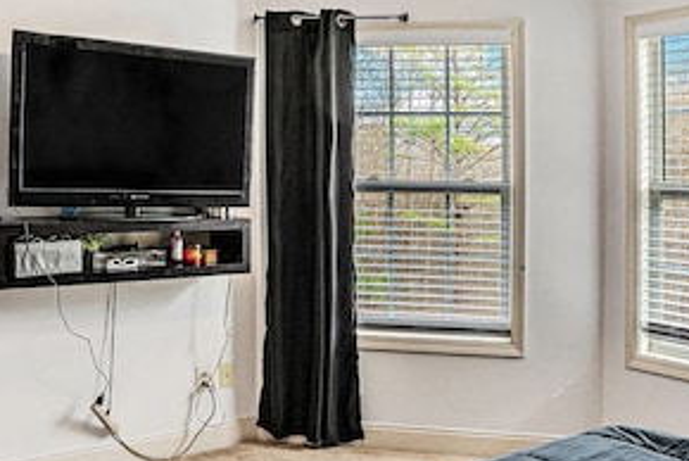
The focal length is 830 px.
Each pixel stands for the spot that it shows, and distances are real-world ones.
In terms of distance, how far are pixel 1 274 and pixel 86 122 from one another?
2.22ft

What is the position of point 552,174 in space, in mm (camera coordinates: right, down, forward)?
(974, -272, 4065)

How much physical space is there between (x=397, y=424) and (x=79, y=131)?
2.07m

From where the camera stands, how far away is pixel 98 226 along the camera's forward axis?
3300 mm

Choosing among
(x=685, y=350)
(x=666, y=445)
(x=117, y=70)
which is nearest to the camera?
(x=666, y=445)

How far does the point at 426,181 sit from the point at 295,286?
815 millimetres

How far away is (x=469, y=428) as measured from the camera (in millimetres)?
4112

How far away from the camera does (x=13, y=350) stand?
3343 mm

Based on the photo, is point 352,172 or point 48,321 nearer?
point 48,321

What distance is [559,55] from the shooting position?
4021 mm

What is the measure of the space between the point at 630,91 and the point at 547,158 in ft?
1.54

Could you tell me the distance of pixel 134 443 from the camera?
12.2 ft

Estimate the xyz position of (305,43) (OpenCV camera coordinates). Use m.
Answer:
(-0.19, -0.90, 3.97)

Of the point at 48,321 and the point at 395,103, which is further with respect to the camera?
the point at 395,103

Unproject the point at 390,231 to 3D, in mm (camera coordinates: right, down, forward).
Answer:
(219, 1, 4158)

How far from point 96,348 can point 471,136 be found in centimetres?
201

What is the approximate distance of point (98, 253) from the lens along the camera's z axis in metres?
3.35

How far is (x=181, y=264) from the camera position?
3.56 metres

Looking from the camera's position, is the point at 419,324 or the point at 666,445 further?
the point at 419,324

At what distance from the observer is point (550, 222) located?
13.4ft

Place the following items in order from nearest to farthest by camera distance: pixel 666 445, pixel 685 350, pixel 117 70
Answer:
pixel 666 445 → pixel 117 70 → pixel 685 350

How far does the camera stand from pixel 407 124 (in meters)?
4.10

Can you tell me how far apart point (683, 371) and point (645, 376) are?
0.62 ft
